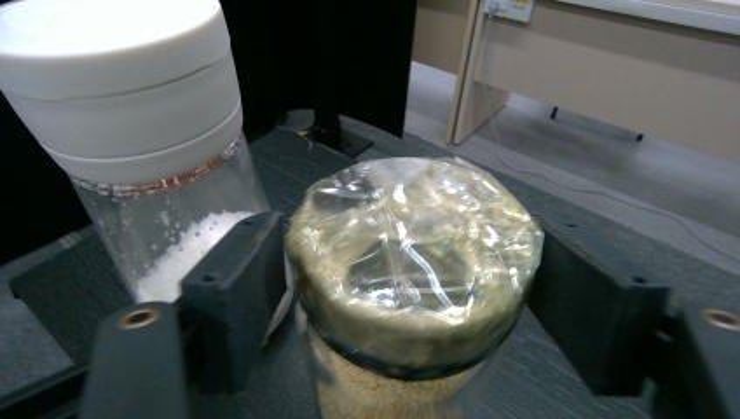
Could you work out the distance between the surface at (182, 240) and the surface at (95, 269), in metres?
Around 0.127 metres, point to point.
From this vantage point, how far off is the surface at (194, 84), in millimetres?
Estimated at 96 millimetres.
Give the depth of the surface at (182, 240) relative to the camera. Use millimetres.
The camera is 121 millimetres from the surface at (182, 240).
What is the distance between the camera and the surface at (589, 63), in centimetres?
Close to 129.0 centimetres.
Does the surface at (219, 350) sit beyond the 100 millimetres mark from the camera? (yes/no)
No.
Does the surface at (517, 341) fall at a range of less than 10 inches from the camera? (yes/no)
Yes.
